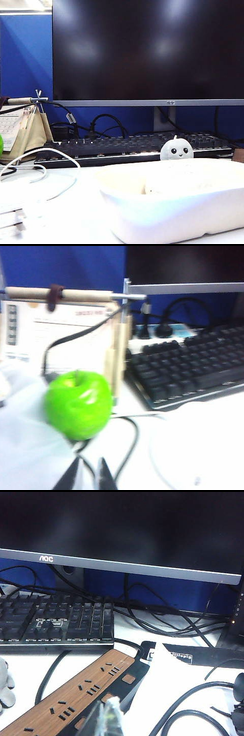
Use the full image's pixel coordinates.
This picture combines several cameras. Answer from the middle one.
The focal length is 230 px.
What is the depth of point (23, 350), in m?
0.344
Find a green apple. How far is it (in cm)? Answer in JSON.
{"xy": [78, 404], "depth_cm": 24.0}
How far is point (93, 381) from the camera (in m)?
0.260
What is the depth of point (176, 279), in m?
0.377
